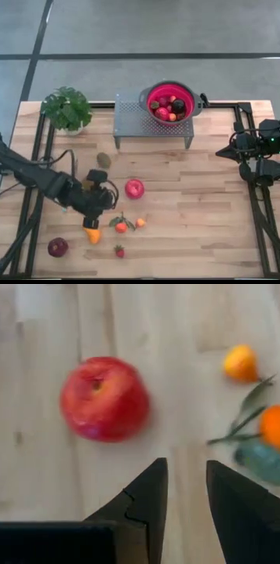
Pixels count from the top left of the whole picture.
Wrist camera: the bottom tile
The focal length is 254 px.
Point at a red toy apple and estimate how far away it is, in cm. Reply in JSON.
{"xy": [103, 399], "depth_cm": 20.2}
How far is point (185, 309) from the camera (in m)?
0.283
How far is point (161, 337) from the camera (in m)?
0.281
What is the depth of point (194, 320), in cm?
27.8
